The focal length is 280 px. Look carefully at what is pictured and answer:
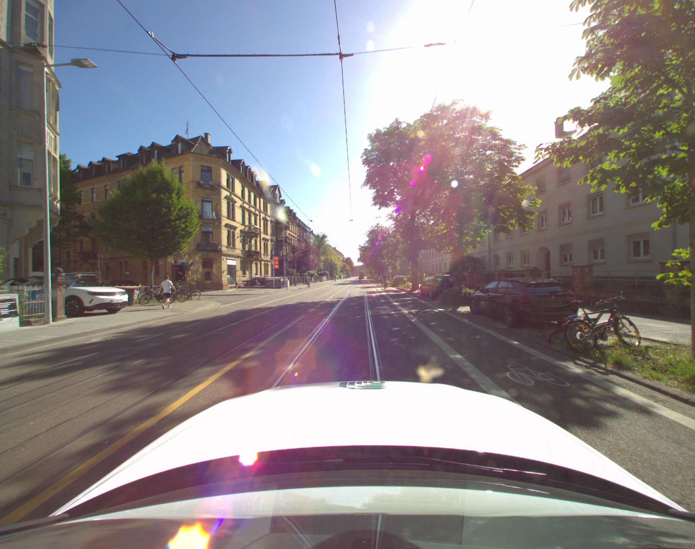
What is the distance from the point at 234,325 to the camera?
9218 millimetres

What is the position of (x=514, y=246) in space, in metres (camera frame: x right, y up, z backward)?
(16.67, 2.73, -27.47)

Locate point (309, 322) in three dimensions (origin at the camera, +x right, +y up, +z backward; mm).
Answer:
(-1207, -1538, -9254)

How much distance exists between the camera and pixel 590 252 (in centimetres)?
1817

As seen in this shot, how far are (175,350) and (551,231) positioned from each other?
26.0 meters

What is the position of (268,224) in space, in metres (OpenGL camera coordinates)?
(-14.06, 8.85, -51.39)

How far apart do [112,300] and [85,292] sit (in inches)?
35.9

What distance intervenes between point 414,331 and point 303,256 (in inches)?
2164

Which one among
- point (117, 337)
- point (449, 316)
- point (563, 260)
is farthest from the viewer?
point (563, 260)

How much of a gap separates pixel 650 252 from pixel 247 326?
19.8 meters

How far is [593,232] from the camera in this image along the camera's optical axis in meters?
17.9

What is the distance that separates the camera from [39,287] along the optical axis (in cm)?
1208

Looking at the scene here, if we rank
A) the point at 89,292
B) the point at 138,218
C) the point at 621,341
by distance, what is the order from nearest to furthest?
the point at 621,341 → the point at 89,292 → the point at 138,218

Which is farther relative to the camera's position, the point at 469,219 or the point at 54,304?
the point at 469,219

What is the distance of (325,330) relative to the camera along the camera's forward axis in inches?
311

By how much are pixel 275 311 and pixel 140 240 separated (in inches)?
467

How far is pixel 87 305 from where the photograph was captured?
465 inches

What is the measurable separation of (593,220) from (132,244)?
2927 cm

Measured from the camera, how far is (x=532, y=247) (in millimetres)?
24479

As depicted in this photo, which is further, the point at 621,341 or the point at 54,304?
the point at 54,304

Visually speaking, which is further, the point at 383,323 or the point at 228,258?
the point at 228,258

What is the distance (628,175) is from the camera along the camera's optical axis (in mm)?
5012

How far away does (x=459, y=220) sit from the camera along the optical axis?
15115 millimetres
